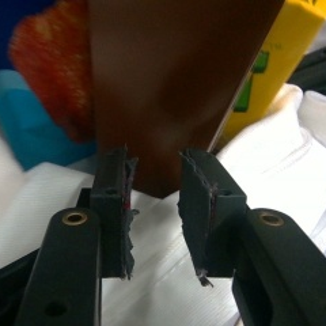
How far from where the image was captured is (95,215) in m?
0.069

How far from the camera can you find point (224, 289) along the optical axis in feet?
0.281

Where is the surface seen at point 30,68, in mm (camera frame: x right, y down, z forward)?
(-51, -37, 109)

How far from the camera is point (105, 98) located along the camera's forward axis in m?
0.121

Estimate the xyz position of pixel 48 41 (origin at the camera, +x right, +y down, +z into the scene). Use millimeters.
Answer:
(-43, -45, 105)

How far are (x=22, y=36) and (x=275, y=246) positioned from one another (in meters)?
0.101

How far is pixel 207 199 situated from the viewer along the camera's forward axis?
0.247 ft

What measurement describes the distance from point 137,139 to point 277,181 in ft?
0.204

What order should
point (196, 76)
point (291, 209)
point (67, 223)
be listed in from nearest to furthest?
point (67, 223)
point (196, 76)
point (291, 209)

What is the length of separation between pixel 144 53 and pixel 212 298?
0.079m

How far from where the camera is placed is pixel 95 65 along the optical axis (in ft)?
0.363

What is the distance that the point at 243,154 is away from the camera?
0.412 ft

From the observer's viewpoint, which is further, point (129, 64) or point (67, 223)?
point (129, 64)

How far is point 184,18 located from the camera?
8.7cm

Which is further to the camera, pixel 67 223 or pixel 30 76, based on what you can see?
pixel 30 76

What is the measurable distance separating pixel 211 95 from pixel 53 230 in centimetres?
6.8

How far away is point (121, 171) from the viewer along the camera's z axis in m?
0.082

